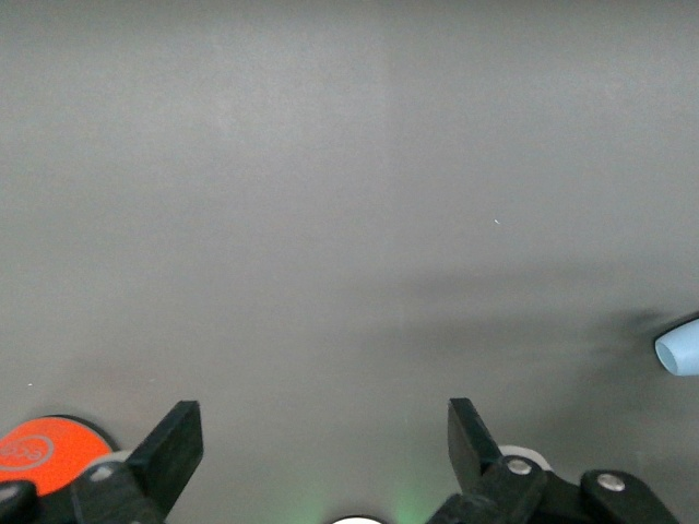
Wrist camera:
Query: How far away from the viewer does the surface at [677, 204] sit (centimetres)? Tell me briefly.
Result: Looks like 56.8cm.
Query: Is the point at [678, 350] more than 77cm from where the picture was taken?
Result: No
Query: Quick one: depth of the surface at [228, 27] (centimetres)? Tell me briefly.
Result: Somewhere near 52.7cm.
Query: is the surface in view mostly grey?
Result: yes, mostly grey
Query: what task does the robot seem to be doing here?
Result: can't tell, gripper is open and holding nothing
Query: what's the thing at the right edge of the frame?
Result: a light blue cylindrical object, maybe a cup
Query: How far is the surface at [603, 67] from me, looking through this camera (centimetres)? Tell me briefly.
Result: Somewhere near 53.4cm.
